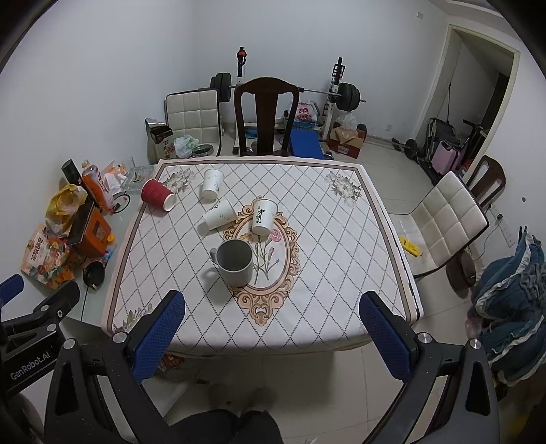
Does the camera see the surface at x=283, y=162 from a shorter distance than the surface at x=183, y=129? Yes
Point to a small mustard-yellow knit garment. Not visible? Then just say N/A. N/A
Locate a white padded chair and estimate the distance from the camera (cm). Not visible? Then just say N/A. x=446, y=221, 85.2 cm
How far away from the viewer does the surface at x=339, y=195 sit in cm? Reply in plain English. Close to 73.6 cm.
